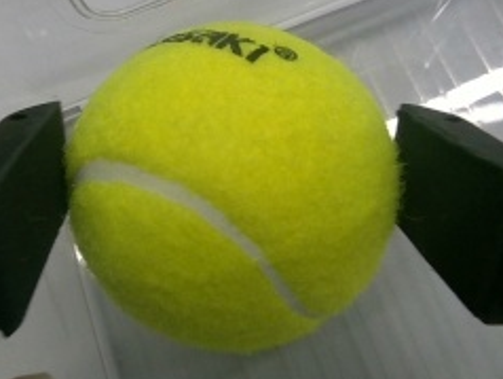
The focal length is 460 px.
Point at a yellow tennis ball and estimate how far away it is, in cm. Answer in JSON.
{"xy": [233, 183], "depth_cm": 7.5}
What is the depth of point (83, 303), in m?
0.137
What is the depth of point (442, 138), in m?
0.088
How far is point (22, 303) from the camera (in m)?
0.082
